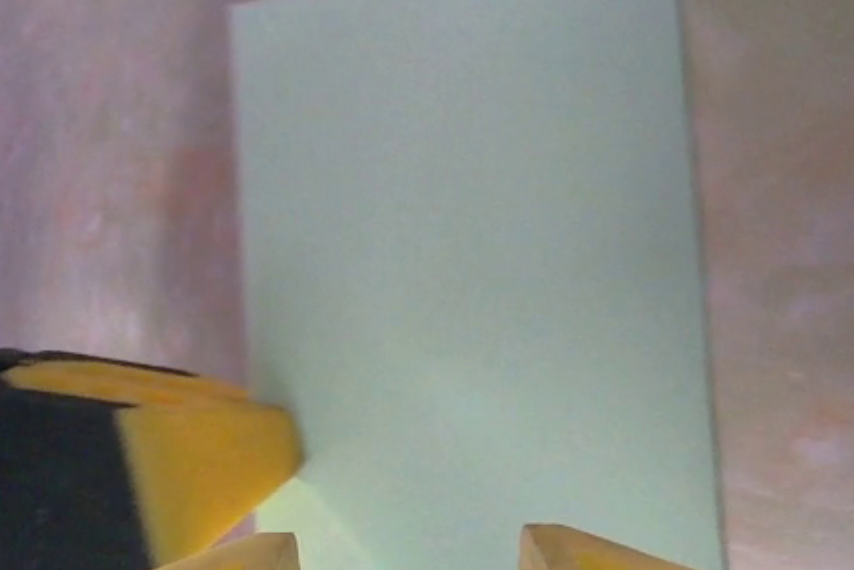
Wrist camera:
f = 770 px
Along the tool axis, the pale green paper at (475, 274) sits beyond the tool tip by 8.0 cm.
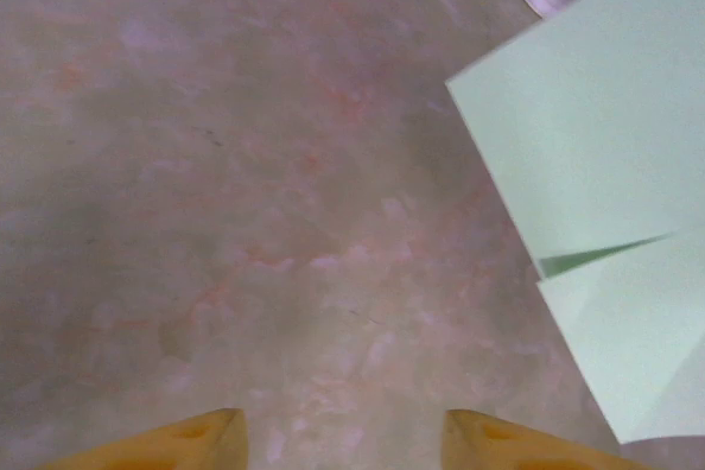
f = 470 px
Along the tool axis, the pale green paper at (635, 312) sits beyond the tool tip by 9.5 cm.
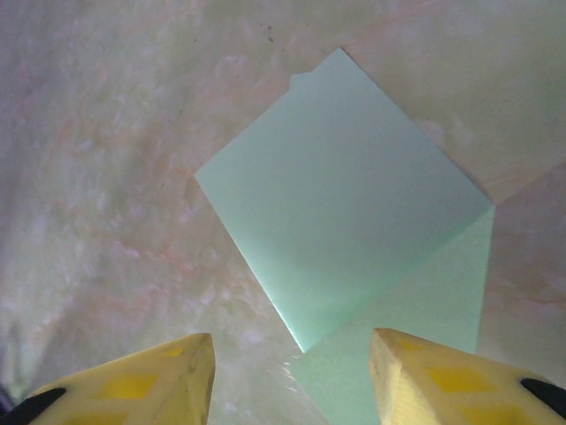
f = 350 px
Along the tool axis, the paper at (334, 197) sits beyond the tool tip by 8.1 cm.
